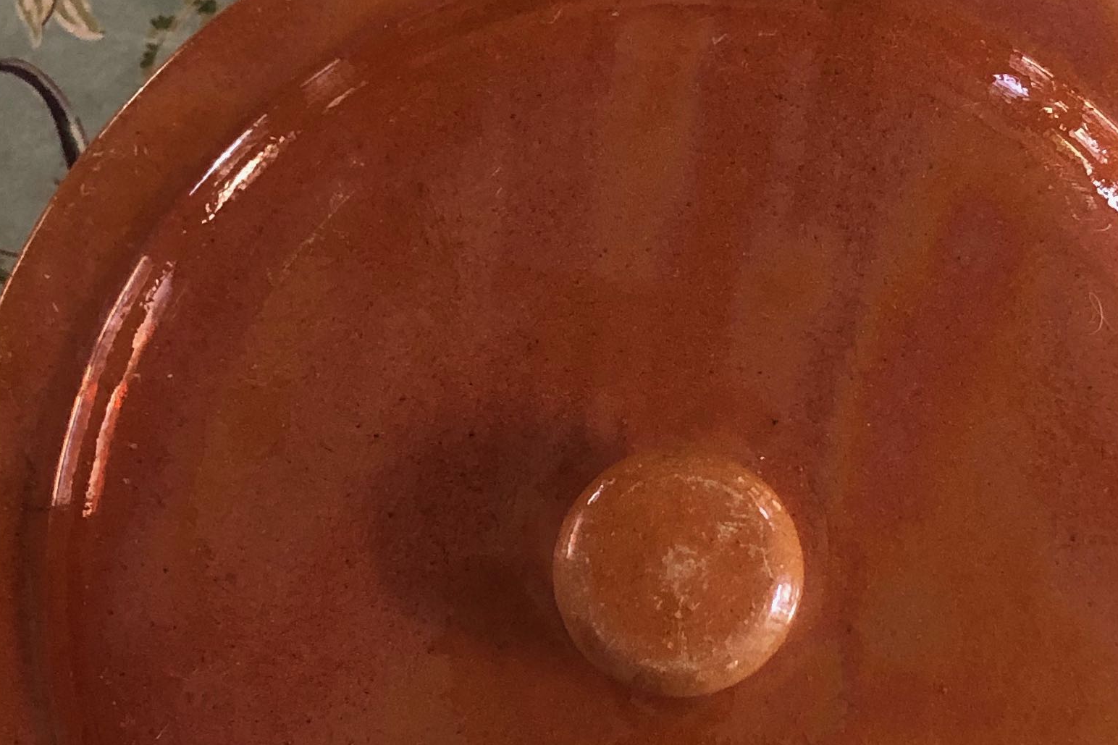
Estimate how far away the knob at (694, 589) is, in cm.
34.8
